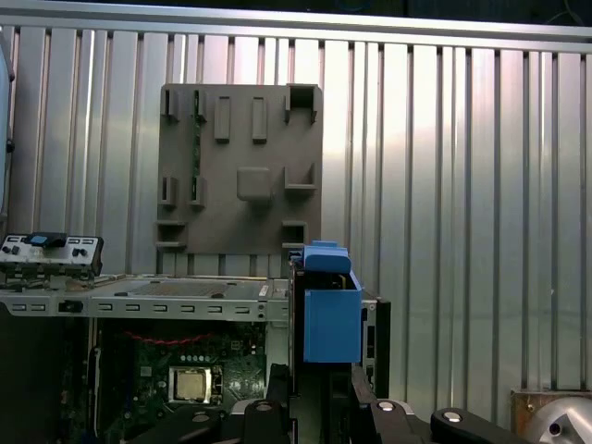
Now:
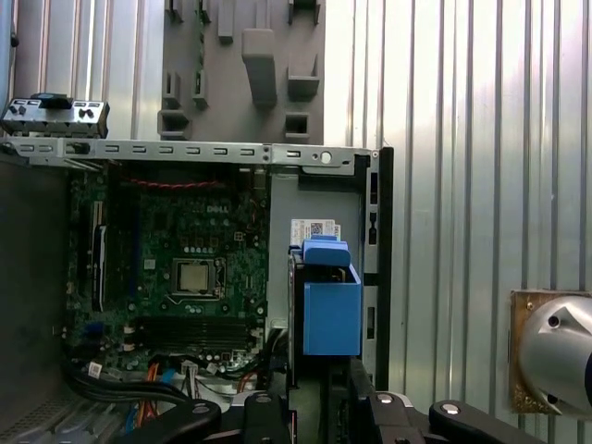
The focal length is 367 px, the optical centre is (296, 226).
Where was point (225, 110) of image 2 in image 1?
[221, 212]
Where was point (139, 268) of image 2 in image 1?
[135, 376]
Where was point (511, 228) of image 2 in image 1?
[510, 326]
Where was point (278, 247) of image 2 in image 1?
hidden
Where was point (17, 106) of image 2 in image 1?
[10, 246]
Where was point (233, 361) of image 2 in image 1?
out of view
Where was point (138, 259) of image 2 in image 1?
[134, 369]
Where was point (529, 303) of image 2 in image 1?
[529, 405]
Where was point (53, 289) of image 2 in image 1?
[47, 403]
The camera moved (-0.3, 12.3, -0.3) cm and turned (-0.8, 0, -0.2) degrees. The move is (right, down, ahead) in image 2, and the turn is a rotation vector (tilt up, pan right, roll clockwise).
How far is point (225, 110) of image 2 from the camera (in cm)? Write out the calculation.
Match in image 1: (221, 212)
Lens distortion: small
Without the rotation = (221, 212) rotated by (0.8, 0, 0.2) degrees = (221, 207)
Parallax in y = 207 − 110 = 97 px
Pixels from centre = 207 − 226 = -19 px
Depth = (focal length × move down − pixels from centre × move ahead) ÷ parallax = (367 × 12.3 − (-19) × (-0.3)) ÷ 97 = (4514.1 − 5.7) ÷ 97 = 4508.4 ÷ 97 = 46.5 cm
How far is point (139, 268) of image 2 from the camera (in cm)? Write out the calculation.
Match in image 1: (135, 376)
Lens distortion: small
Without the rotation = (135, 376) rotated by (0.8, 0, 0.2) degrees = (135, 369)
Parallax in y = 369 − 268 = 101 px
Pixels from centre = 369 − 226 = 143 px
Depth = (focal length × move down − pixels from centre × move ahead) ÷ parallax = (367 × 12.3 − 143 × (-0.3)) ÷ 101 = (4514.1 − (-42.9)) ÷ 101 = 4557 ÷ 101 = 45.1 cm
